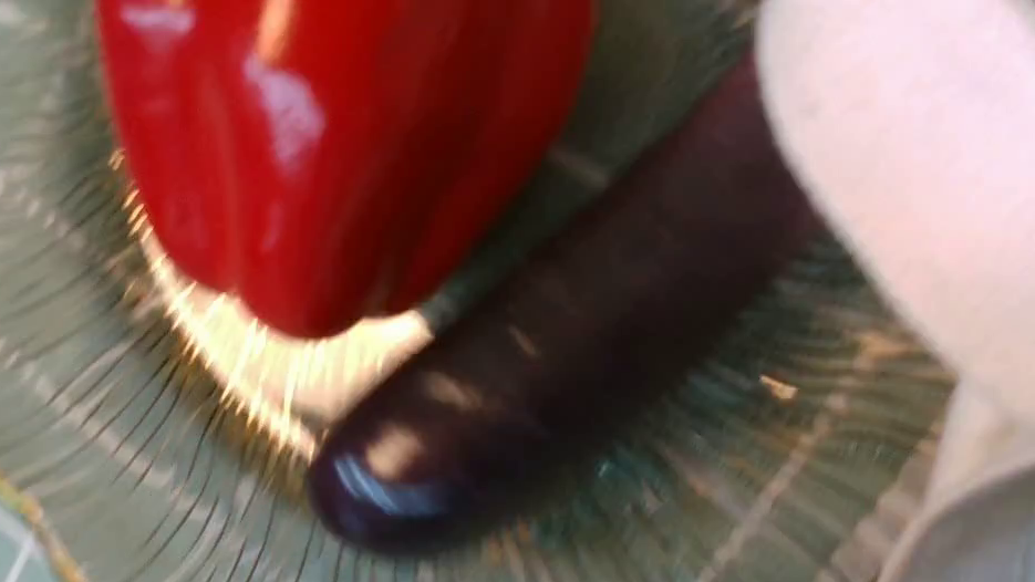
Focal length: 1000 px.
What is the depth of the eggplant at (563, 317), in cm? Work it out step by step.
True size ≈ 2.9 cm
Edges: (520, 270), (639, 401)
Apparent size = √((639 − 520)² + (401 − 270)²) = 177 px
Distance = focal length × true size ÷ apparent size = 1000 × 2.9 ÷ 177 = 16.4 cm
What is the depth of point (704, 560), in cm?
19.0
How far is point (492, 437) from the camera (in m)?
0.162
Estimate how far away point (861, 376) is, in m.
0.180
